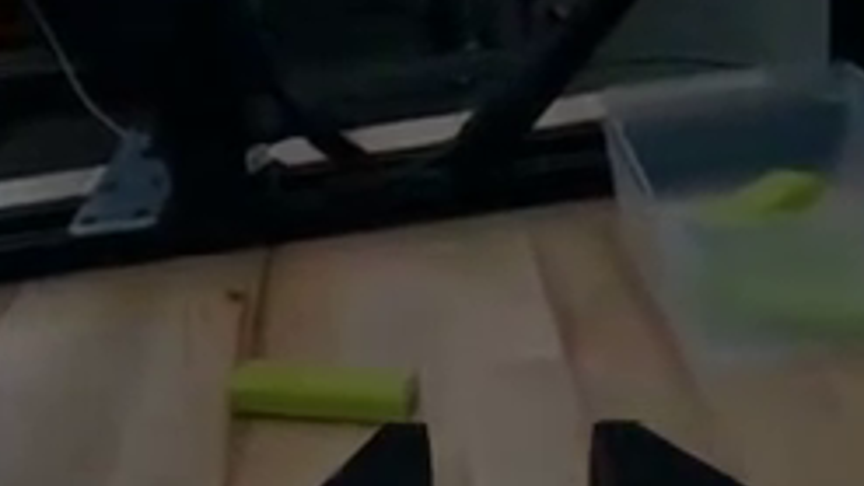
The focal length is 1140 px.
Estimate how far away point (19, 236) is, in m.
0.640
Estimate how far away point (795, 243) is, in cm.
43.5
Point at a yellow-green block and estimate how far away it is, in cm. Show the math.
Position in the image: (278, 389)
Edge pixels: (231, 386), (413, 400)
Span in pixels = √((413 − 231)² + (400 − 386)²) = 183 px
Physical span ≈ 7.7 cm
Distance from the camera = focal length × physical span ÷ span in pixels = 1140 × 7.7 ÷ 183 = 48.0 cm
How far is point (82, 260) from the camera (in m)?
0.629
